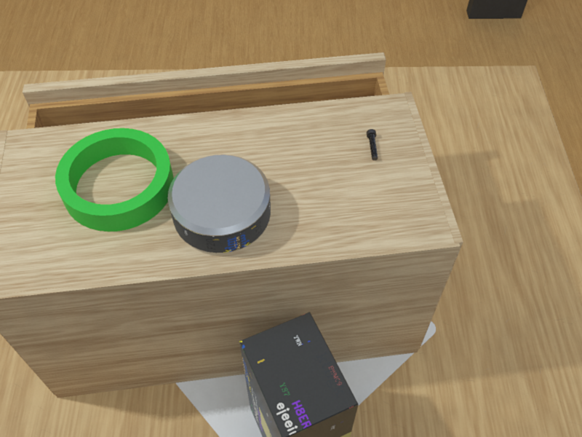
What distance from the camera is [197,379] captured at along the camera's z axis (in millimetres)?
692

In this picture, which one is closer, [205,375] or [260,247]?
[260,247]

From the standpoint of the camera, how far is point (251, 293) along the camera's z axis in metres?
0.55

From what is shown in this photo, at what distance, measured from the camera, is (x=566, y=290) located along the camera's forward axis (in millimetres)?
758

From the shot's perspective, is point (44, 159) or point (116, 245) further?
point (44, 159)

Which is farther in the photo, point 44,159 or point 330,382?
point 44,159

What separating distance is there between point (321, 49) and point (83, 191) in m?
2.00

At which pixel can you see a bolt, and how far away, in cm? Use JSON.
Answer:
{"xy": [372, 143], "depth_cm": 58.9}

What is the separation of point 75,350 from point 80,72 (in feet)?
1.76

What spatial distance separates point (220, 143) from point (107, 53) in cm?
201.4

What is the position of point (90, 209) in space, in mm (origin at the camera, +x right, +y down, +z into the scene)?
(-167, -8, 524)

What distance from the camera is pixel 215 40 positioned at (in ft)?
8.10

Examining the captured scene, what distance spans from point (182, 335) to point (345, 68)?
330mm

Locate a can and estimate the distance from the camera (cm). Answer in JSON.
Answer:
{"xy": [220, 203], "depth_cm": 51.4}

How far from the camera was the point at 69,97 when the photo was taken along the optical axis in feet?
2.19

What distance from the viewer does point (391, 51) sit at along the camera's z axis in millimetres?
2429

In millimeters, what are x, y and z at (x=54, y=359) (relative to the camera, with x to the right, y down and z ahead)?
(-227, 135, 605)

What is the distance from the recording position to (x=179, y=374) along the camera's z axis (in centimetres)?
67.5

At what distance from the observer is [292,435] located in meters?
0.49
